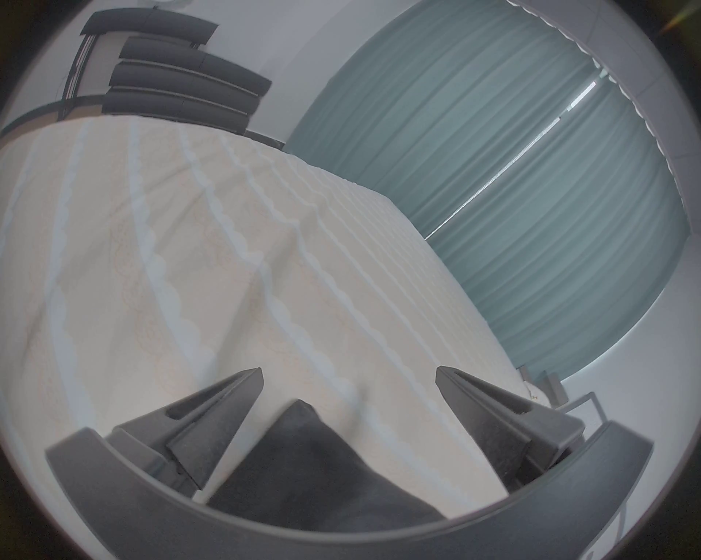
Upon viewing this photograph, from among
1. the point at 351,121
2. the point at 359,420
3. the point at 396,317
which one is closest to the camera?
the point at 359,420

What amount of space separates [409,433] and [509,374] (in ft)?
2.781

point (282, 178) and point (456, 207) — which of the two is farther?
point (456, 207)

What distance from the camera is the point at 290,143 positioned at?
1708 mm

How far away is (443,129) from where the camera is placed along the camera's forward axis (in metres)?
1.039

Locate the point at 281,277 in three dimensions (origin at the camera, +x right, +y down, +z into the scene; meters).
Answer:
(-0.065, -0.003, 0.170)

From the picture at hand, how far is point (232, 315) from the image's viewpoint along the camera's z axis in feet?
0.386

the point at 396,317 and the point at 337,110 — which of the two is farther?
the point at 337,110

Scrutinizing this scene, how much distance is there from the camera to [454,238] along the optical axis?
1201 millimetres

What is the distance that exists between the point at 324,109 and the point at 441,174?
50.24 inches

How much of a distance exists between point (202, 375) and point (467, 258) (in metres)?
1.440

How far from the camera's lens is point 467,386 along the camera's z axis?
6.6cm

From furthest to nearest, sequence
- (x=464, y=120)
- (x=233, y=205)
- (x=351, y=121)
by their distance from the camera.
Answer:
(x=351, y=121), (x=464, y=120), (x=233, y=205)

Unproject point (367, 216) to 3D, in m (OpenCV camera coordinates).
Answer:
(0.046, -0.173, 0.493)

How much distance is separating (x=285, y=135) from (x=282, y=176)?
1.898 m

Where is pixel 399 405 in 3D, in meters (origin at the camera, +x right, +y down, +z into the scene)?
(0.050, 0.127, 0.167)

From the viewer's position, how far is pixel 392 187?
1354 millimetres

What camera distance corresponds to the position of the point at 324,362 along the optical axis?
146mm

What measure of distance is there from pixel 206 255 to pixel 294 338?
99 millimetres

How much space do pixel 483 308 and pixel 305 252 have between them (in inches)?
57.15

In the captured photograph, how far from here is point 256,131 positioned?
1358mm

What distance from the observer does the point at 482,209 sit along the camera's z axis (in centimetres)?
105.5

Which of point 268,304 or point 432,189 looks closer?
point 268,304
